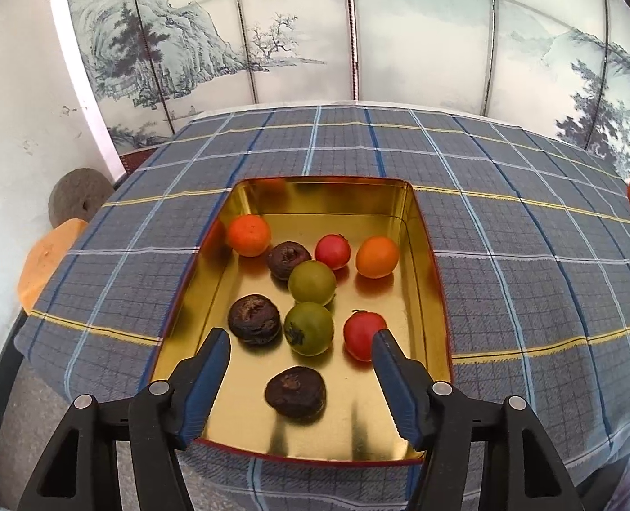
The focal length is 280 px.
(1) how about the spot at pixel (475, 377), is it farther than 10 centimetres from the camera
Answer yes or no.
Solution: Yes
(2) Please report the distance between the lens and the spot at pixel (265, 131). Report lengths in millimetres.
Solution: 483 millimetres
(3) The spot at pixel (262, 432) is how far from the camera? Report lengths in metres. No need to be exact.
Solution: 0.16 metres
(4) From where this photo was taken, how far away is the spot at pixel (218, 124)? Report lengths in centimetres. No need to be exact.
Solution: 55 centimetres
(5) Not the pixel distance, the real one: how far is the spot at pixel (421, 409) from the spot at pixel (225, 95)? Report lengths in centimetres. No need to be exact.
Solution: 135 centimetres
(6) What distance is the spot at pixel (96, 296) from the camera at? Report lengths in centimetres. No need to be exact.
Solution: 24 centimetres
